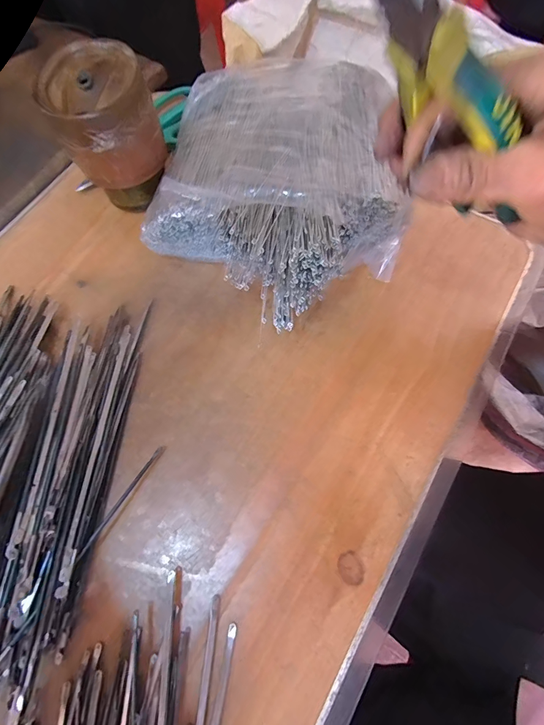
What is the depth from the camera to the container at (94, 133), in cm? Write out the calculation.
Opposite edges: (58, 49), (148, 207)
Actual span across the line of sight ≈ 16.7 cm
Span in the image = √((148 − 58)² + (207 − 49)²) = 182 px
Focal length ≈ 350 px
Distance = focal length × actual span ÷ span in the image = 350 × 16.7 ÷ 182 = 32.1 cm
